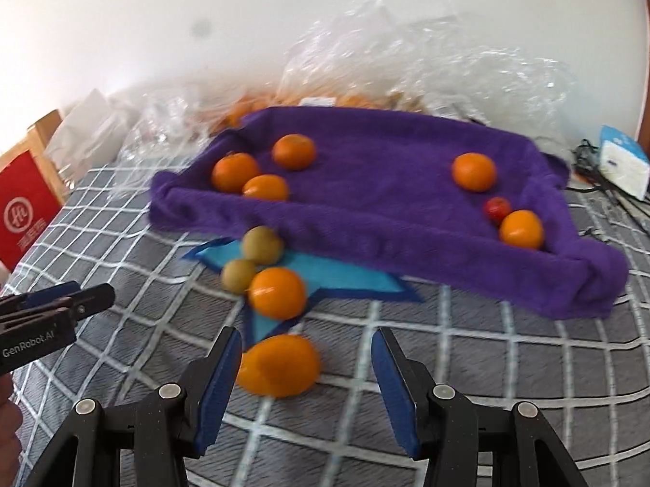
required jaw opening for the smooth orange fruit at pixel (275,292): 3.4 centimetres
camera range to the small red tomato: 19.3 centimetres
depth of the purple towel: 23.7 centimetres
